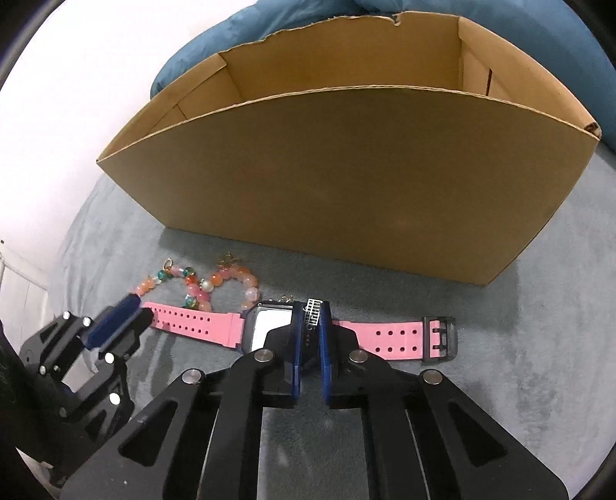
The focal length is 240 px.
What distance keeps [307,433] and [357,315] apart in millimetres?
73

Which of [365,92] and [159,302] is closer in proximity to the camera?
[365,92]

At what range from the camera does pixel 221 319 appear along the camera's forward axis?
5.45 inches

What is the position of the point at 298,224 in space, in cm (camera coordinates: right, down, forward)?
(-0.8, -1.5, 12.0)

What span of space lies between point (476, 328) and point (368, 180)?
0.328 ft

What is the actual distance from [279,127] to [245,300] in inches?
4.47

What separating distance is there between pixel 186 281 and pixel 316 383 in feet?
0.404

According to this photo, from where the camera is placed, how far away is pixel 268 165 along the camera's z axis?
3.30 inches

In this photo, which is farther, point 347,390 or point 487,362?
point 487,362

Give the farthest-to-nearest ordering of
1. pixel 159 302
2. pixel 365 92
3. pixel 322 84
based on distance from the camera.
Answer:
1. pixel 322 84
2. pixel 159 302
3. pixel 365 92

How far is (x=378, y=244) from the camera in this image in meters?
0.113

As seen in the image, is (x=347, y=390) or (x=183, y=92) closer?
(x=347, y=390)

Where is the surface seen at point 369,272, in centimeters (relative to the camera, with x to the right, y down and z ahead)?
(3.2, 1.1, 13.7)

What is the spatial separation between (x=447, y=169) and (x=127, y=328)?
0.185 meters

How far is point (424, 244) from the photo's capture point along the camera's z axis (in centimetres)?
10.0

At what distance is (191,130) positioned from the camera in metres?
0.073

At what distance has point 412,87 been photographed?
42 millimetres

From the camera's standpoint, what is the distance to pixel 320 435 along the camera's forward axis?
97 mm

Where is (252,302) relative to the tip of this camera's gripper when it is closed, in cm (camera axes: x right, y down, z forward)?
(-4.0, -0.6, 1.5)

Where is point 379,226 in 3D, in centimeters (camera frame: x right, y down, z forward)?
(2.8, -1.2, 10.0)

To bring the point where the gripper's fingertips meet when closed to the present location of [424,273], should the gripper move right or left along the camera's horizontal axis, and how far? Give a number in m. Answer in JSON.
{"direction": "right", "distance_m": 0.061}

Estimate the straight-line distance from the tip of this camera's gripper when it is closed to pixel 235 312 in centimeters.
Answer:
5.6

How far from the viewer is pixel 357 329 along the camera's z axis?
11.8 cm

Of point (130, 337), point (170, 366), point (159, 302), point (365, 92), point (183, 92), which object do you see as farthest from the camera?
point (183, 92)

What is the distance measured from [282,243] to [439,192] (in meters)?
0.104

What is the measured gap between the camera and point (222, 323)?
5.41 inches

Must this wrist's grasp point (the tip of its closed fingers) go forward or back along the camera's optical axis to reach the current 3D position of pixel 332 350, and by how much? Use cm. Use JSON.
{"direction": "back", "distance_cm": 5.1}
